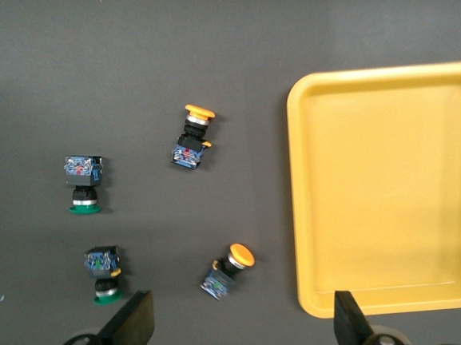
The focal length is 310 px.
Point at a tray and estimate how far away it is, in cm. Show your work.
Location: (391, 184)
Edge pixels: (392, 67), (407, 312)
Size in pixels = sqrt((407 - 392)**2 + (312 - 67)**2) = 245 px
Actual size ~ 33.5 cm
Depth = focal length * actual size / size in pixels = 310 * 33.5 / 245 = 42.4 cm
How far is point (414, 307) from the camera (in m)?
0.439
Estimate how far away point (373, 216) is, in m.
0.439
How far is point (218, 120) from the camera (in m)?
0.418
